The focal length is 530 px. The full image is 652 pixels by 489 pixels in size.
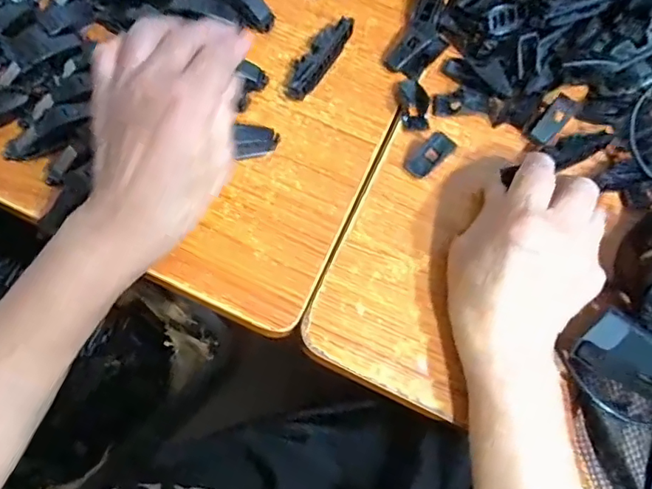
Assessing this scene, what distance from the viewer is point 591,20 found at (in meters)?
0.42

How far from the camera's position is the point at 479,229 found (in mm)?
348

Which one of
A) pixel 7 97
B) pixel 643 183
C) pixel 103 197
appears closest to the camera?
pixel 103 197

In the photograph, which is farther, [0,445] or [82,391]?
[82,391]

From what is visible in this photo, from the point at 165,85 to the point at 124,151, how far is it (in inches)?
1.63

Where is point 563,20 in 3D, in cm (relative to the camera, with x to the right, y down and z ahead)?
(17.5, -16.7, 42.2)

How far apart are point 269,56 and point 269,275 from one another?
6.96 inches

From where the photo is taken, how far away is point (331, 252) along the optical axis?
36.6cm

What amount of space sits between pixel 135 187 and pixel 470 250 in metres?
0.21

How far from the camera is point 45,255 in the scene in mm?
281

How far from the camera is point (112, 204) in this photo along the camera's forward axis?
0.27 m

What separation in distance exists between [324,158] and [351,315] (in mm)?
117

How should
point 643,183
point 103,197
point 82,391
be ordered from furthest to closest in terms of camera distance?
point 82,391 > point 643,183 > point 103,197

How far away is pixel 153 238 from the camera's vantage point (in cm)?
28.2

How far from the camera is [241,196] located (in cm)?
37.1

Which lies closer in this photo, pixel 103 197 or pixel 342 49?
pixel 103 197

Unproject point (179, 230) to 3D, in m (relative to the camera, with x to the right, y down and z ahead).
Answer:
(-0.083, -0.008, 0.289)

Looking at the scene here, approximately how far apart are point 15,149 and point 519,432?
375 mm

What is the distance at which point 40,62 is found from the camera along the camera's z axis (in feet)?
1.21

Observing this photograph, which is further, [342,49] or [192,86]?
[342,49]

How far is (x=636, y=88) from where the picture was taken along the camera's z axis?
0.42 metres

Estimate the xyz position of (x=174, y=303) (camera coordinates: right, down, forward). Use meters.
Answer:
(-0.221, 0.085, 0.739)

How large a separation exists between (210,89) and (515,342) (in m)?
0.23
